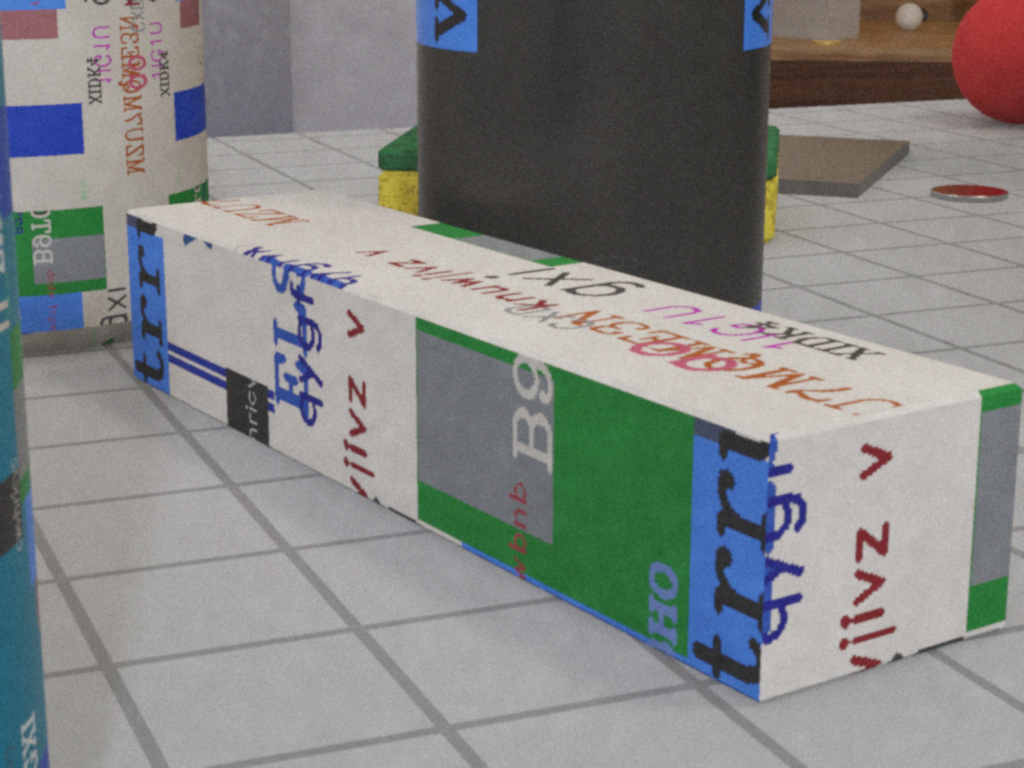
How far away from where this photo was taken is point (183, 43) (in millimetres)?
426

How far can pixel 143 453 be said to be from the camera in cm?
34.8

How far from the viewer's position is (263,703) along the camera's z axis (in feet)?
0.802

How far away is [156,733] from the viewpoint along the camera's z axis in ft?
0.774

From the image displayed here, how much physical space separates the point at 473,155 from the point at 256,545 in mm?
113

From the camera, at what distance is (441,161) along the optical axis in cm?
39.2

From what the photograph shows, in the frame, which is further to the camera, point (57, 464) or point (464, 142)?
point (464, 142)

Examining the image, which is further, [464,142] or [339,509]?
[464,142]

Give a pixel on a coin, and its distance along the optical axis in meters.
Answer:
[969,193], 0.615 meters

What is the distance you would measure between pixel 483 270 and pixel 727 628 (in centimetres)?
10.3

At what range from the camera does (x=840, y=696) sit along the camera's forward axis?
24.7 cm

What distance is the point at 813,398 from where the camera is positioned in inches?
9.89

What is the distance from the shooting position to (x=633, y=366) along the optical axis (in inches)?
10.51

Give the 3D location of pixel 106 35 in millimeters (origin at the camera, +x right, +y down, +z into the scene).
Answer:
(-85, -73, 406)

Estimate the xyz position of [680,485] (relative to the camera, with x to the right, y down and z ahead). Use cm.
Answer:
(2.2, 1.3, 25.0)

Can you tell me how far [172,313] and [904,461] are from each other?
17.5 cm

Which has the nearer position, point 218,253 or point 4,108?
point 4,108
